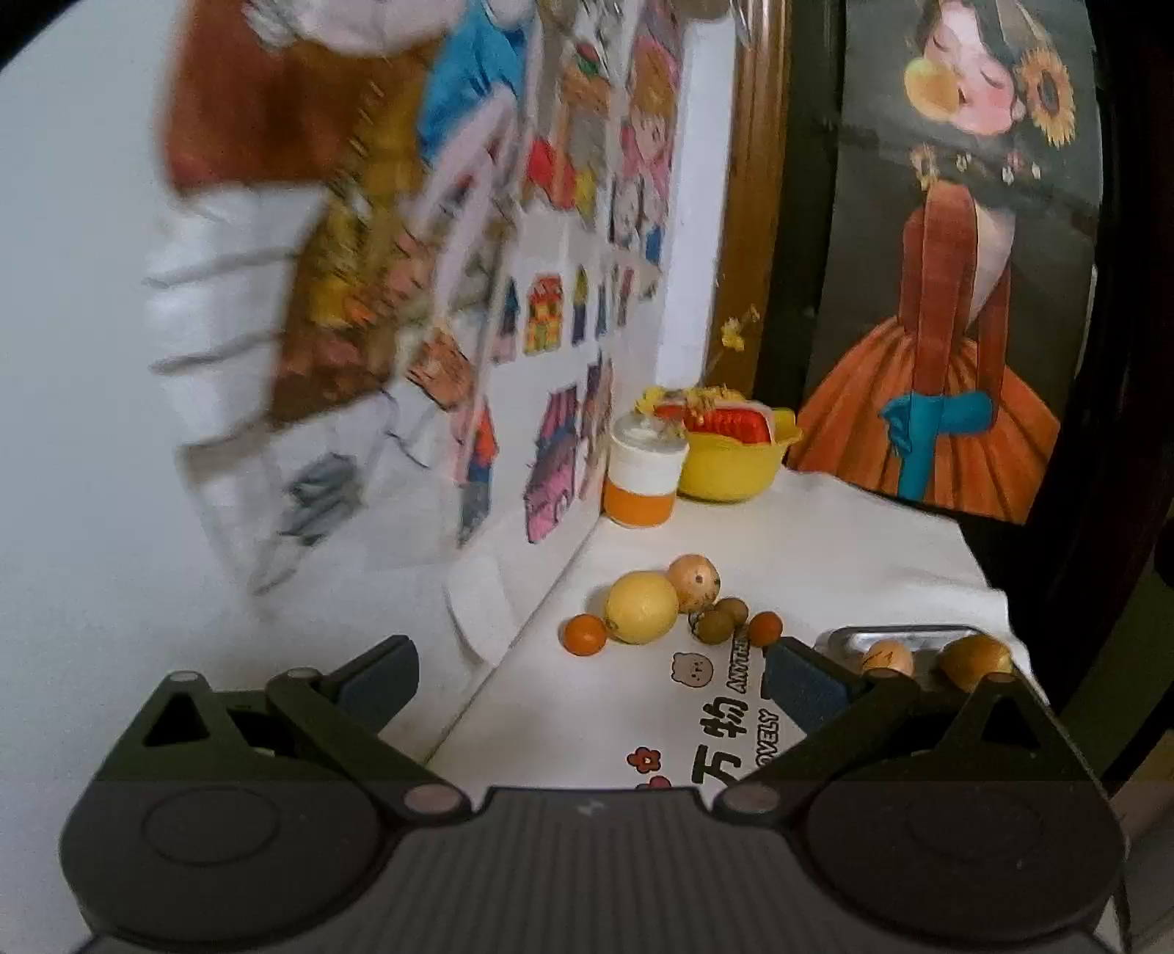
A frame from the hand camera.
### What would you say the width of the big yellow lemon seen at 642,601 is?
~2.3 inches.

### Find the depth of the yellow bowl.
~24.5 inches.

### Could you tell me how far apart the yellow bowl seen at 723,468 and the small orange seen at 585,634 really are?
~12.1 inches.

